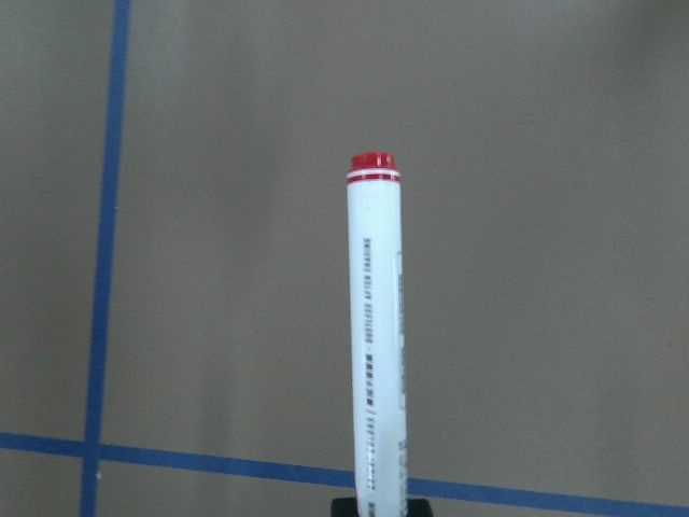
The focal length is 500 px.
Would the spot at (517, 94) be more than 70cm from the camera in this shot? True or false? false
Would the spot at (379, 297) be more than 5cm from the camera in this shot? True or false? true
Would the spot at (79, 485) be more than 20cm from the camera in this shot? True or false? true
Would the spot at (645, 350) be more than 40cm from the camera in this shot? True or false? false
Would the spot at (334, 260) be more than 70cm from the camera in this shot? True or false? false
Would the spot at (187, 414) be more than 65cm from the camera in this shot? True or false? false
